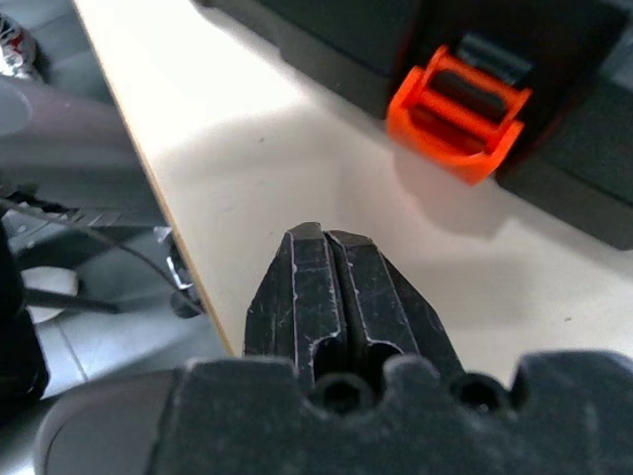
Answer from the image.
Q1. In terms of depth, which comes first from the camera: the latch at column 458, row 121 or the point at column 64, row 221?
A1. The latch at column 458, row 121.

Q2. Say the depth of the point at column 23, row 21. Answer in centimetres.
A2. Around 102.5 centimetres.

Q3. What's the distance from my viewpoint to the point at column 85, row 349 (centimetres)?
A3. Around 92.3 centimetres.

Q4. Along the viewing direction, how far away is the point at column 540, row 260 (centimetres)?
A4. Around 13.4 centimetres.

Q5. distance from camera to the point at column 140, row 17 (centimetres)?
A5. Around 16.5 centimetres.

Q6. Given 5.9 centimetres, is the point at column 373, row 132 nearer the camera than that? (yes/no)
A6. No.

